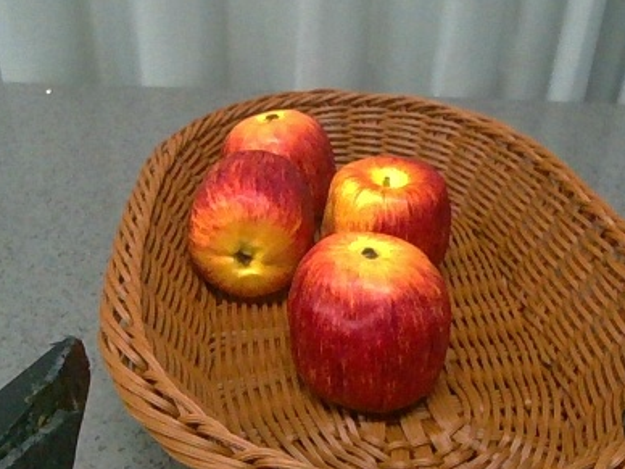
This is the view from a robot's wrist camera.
end effector to the wicker basket located at 548,300 axial: 17.7cm
the wicker basket located at 548,300 L/R: right
